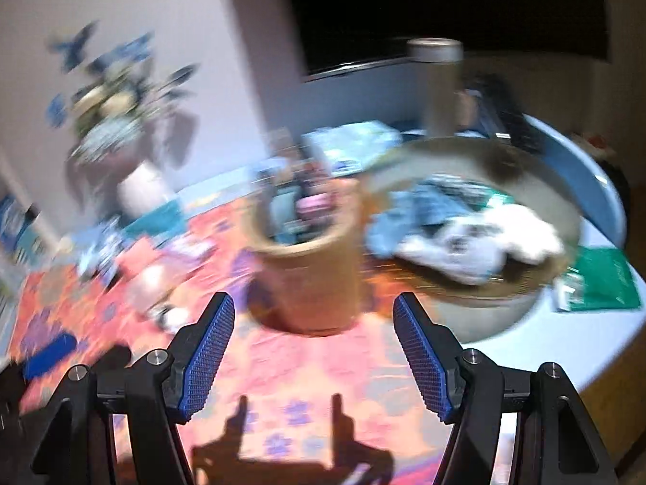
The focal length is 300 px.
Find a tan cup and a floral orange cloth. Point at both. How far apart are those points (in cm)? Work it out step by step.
Tan cup: at (312, 279), depth: about 22.0 cm
Floral orange cloth: at (322, 408), depth: about 21.6 cm
Gap across the image: about 11.6 cm
Depth gap = 22.0 - 21.6 = 0.4 cm
Distance = sqrt(gap across the image^2 + depth gap^2) = sqrt(11.6^2 + 0.4^2) = 11.6 cm
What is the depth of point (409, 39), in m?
0.412
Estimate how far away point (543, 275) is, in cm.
23.6
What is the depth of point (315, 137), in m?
0.468
